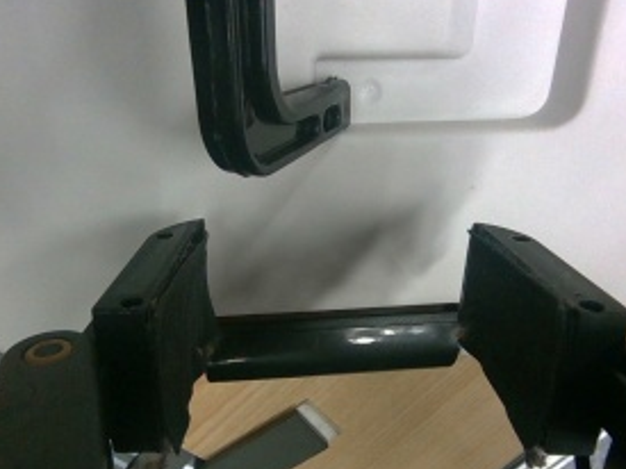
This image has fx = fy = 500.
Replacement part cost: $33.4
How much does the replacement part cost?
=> $33.4
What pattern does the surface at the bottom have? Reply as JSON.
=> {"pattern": "wood grain"}
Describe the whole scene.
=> A close view shows a white surface with a raised, rounded panel and a dark, curved handle-like part near the top. Two dark gripper jaws reach in from the lower left and right, with a glossy dark bar between them. Below is a light brown surface with a dark, pale-ended object on it.
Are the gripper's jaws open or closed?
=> Open, spread apart
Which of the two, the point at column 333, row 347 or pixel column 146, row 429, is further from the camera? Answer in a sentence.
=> Of the point at column 333, row 347 and pixel column 146, row 429, the one with the larger depth is the point at column 333, row 347.
